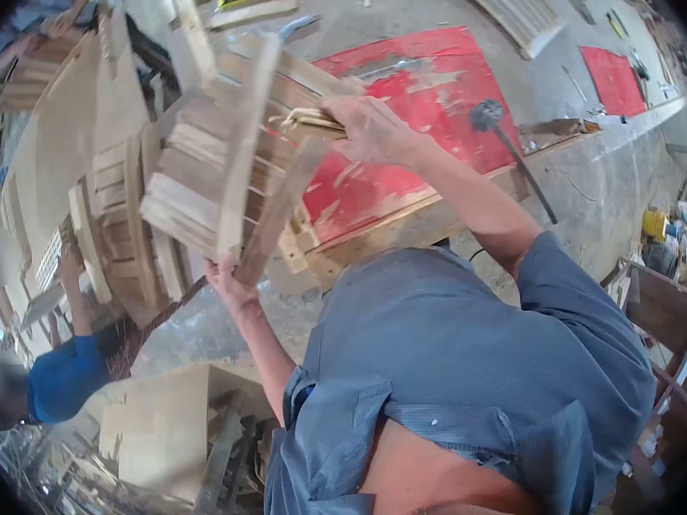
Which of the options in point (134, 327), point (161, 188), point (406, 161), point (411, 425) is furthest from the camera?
point (134, 327)

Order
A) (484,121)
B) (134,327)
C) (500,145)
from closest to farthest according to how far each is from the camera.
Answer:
(484,121) < (500,145) < (134,327)

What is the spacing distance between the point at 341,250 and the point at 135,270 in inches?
21.18

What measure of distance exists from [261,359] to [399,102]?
2.064ft

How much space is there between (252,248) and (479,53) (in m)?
0.780

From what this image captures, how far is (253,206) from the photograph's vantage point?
1.419 ft

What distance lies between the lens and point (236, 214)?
0.413 metres

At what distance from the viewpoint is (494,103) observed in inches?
19.18

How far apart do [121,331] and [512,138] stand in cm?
146.6

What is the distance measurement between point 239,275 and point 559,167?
0.884 meters

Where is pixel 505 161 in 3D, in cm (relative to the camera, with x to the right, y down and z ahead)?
(43.9, -25.7, 58.2)

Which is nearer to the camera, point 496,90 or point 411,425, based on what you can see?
point 411,425

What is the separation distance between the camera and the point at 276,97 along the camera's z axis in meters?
0.391

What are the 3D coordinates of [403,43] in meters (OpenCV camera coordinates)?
(0.159, -0.552, 0.502)

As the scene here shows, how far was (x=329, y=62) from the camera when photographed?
505 millimetres

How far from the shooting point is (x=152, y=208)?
1.263 ft

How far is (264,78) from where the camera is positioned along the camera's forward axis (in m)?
0.374

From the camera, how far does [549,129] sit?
574mm

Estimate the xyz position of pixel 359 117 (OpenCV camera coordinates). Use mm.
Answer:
(19, -158, 269)

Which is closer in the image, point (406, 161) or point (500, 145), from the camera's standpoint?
point (406, 161)

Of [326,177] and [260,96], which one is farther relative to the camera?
[326,177]

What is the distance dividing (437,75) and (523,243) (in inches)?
19.49

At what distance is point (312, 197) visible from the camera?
1.995ft
